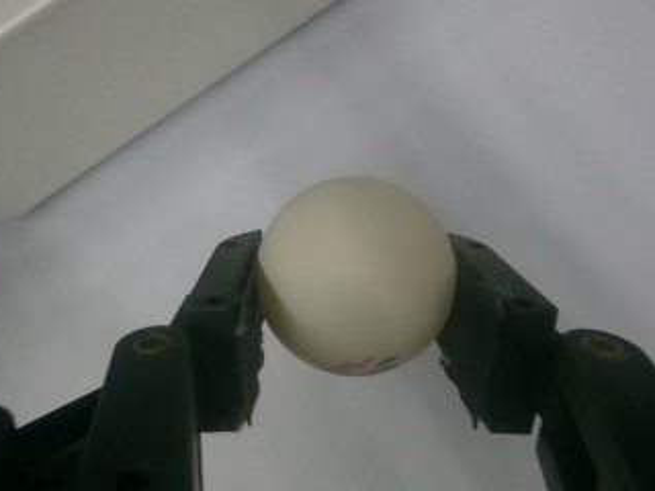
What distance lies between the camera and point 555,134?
22.1 cm

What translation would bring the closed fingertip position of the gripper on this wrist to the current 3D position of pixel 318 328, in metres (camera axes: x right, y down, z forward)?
(-0.005, 0.008, -0.034)

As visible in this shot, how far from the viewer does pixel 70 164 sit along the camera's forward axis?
0.657 feet

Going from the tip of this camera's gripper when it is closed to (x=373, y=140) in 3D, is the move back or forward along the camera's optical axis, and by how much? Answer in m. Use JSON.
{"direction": "forward", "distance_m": 0.109}

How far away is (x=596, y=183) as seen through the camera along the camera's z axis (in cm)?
21.6

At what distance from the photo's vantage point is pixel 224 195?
0.218 metres

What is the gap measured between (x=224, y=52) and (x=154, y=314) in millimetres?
127

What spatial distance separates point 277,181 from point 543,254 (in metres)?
0.130

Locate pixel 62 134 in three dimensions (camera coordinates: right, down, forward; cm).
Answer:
(-11.1, -4.7, 17.9)

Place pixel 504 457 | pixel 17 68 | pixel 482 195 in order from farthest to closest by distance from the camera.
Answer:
pixel 482 195, pixel 504 457, pixel 17 68

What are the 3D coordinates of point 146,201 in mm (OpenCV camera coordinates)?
(-91, -22, 218)

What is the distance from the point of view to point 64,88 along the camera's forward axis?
0.160 m

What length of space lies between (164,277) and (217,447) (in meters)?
0.082

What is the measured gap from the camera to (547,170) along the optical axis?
0.714 ft

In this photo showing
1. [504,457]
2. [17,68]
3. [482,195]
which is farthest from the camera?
[482,195]

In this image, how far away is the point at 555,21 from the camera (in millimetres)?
231

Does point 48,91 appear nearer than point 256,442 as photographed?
Yes

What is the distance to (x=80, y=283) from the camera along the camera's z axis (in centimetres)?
21.1

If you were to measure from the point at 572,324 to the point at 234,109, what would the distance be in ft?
0.624

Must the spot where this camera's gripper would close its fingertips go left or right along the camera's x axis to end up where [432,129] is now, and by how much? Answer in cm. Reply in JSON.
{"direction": "right", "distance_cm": 4.9}

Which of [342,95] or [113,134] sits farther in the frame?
[342,95]

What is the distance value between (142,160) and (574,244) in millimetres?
213

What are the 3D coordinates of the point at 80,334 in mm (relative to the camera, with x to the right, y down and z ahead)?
(-119, 43, 207)

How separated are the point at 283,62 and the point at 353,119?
48mm

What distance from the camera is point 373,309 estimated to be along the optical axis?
7.5 cm

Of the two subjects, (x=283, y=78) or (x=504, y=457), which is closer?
(x=504, y=457)

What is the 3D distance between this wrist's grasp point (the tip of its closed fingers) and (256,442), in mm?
123
